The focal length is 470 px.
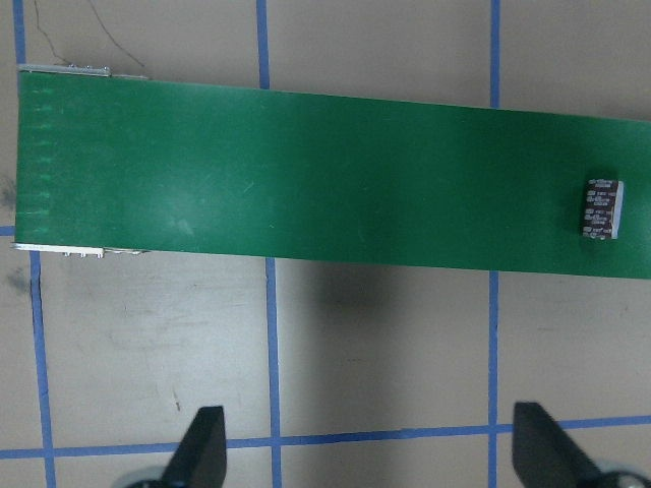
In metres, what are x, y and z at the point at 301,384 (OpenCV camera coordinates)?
(-0.031, 0.153, 0.508)

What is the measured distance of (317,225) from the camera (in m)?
0.425

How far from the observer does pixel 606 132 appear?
0.441 metres

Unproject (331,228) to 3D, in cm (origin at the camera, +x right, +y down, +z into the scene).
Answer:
(0.1, -1.4, 42.6)

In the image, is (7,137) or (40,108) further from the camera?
(7,137)

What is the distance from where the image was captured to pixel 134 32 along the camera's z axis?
0.474 metres

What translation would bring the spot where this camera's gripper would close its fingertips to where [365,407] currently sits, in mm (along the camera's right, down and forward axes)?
(27, 121, 354)

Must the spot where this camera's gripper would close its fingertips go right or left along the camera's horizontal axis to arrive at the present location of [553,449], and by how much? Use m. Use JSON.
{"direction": "right", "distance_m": 0.044}

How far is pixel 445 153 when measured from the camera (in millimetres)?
431

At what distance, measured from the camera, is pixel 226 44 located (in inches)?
18.91

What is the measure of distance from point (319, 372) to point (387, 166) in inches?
9.20

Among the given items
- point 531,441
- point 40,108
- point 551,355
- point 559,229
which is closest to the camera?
point 531,441

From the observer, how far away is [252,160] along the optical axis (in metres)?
0.420

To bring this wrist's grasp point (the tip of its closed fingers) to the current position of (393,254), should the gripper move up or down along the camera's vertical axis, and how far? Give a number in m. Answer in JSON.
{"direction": "up", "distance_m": 0.048}

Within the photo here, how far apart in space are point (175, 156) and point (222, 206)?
2.38 inches

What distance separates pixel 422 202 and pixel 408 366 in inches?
7.51

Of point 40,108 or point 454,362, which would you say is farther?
point 454,362

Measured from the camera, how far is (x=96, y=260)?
19.14 inches

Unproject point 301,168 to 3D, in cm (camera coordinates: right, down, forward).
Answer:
(-2.6, -6.7, 42.3)

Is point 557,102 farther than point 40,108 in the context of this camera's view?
Yes

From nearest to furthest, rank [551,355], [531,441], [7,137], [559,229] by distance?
[531,441] < [559,229] < [7,137] < [551,355]

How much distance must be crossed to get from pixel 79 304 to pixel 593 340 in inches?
21.97

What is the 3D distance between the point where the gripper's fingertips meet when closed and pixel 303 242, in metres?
0.273

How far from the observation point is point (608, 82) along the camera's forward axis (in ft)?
1.667

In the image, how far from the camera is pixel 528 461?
0.440ft

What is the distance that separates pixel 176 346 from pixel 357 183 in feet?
0.847

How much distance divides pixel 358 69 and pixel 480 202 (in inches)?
7.43
